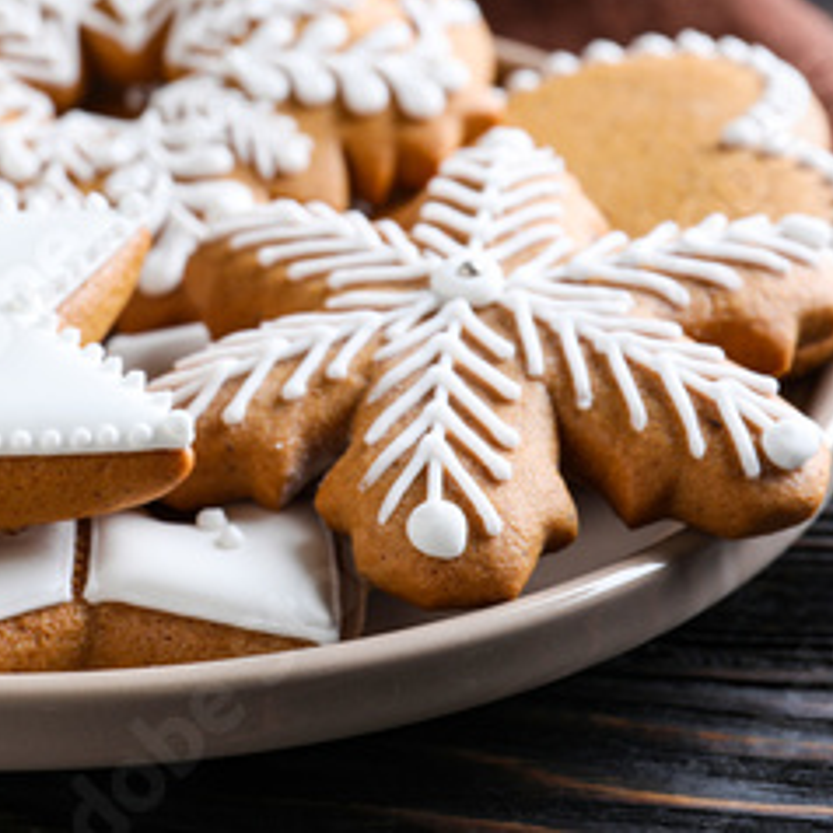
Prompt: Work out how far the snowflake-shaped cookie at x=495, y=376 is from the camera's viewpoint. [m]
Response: 0.355 meters

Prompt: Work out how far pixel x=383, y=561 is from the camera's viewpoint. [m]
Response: 0.339 meters

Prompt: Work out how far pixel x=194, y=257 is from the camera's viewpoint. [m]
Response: 0.391 meters

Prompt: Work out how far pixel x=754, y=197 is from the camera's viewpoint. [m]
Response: 0.392 meters

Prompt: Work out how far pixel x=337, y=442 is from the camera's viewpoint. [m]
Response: 0.361 meters

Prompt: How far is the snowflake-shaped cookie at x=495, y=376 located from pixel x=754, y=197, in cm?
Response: 5.9 centimeters

